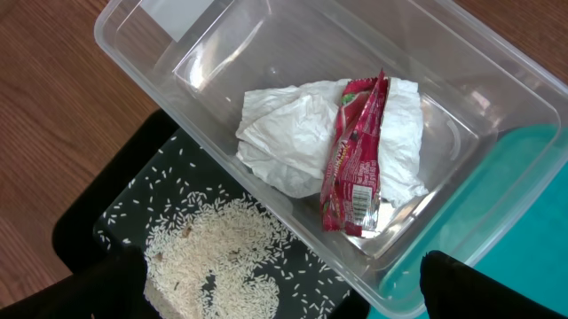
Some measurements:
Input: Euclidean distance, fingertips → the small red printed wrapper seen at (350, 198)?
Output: That's about 15.4 centimetres.
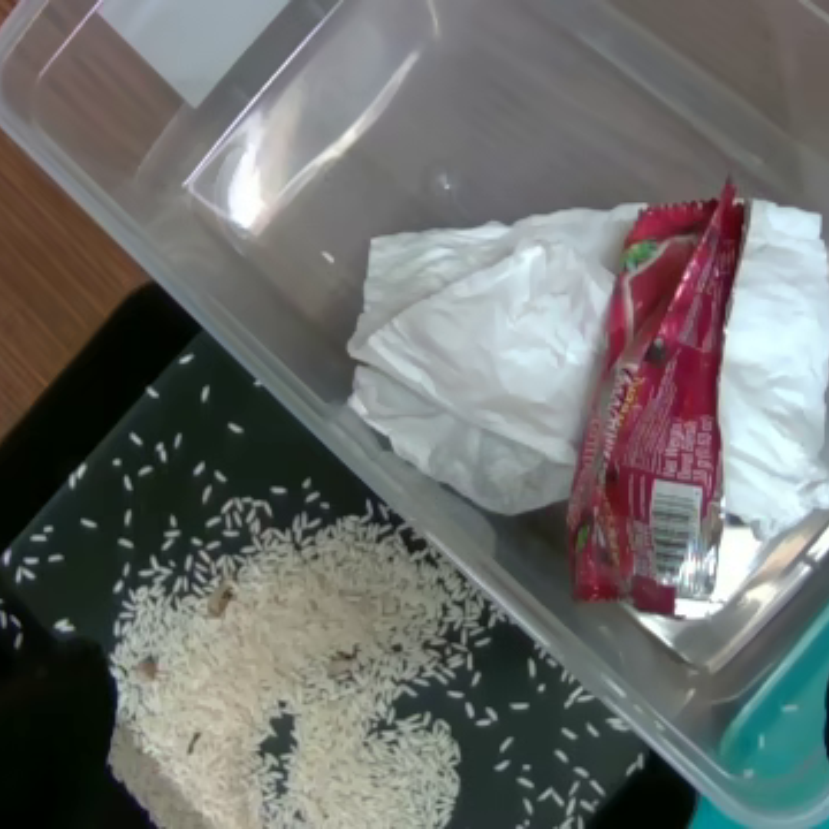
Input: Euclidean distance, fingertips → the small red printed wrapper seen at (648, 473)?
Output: That's about 15.6 centimetres.
